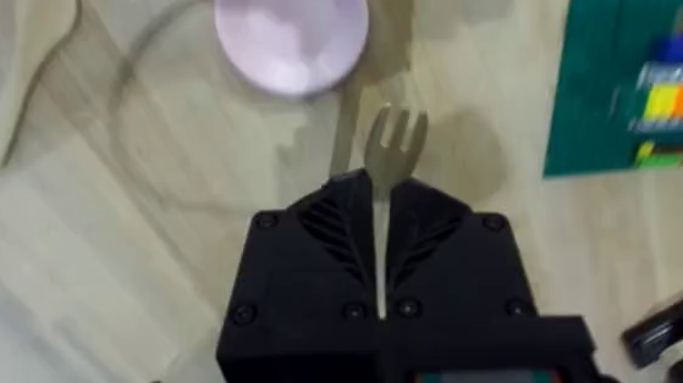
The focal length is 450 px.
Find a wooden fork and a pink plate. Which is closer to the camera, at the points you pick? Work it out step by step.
Wooden fork: at (395, 142), depth ≈ 19.5 cm
Pink plate: at (293, 17), depth ≈ 24.1 cm
Depths: 19.5 < 24.1
Closer to the camera: wooden fork
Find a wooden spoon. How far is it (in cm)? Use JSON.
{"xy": [25, 51], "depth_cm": 22.7}
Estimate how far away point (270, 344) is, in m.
0.112
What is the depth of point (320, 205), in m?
0.170
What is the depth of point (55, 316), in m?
0.287
